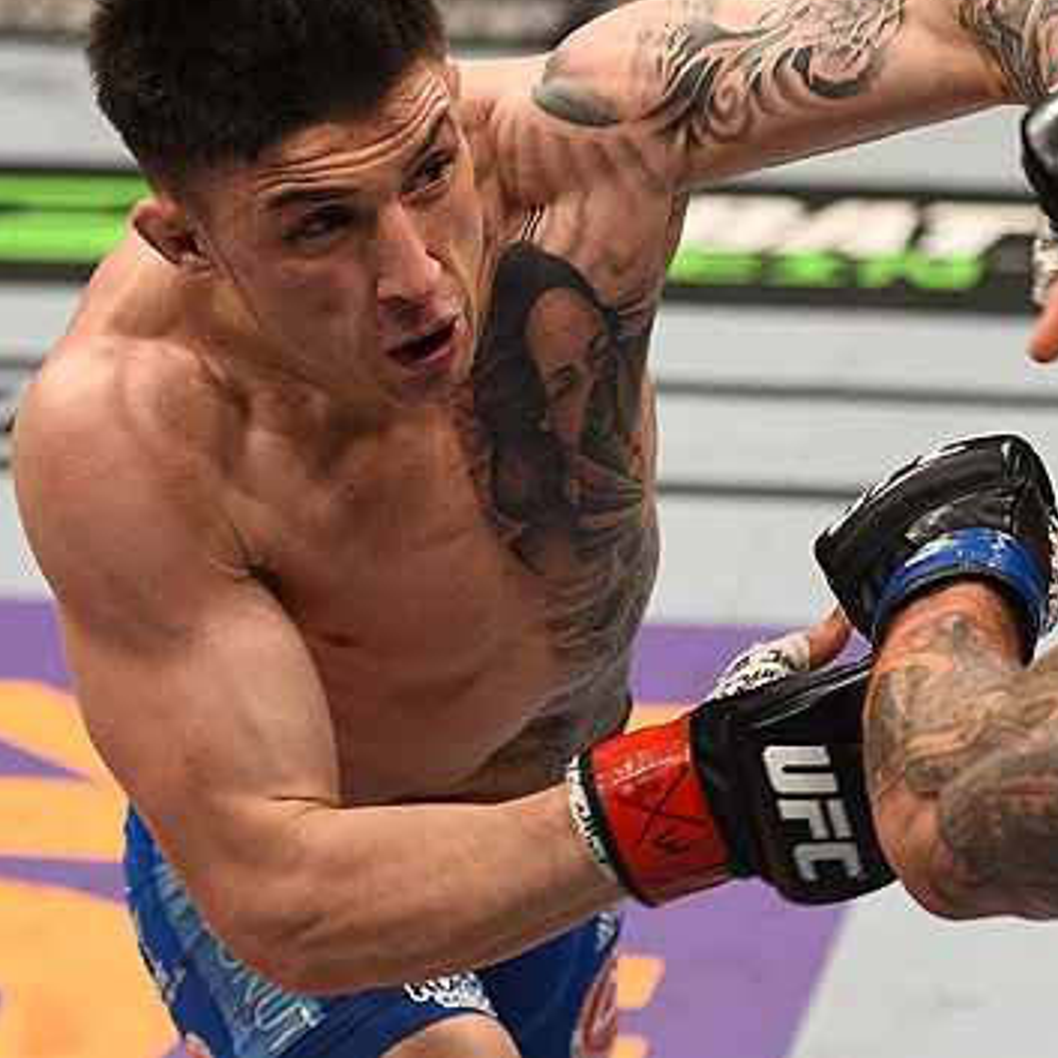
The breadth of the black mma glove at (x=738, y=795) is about 0.1 m.
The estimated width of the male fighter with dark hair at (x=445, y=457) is 0.4 m.
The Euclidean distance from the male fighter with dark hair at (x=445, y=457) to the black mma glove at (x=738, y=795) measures 0.3 m.
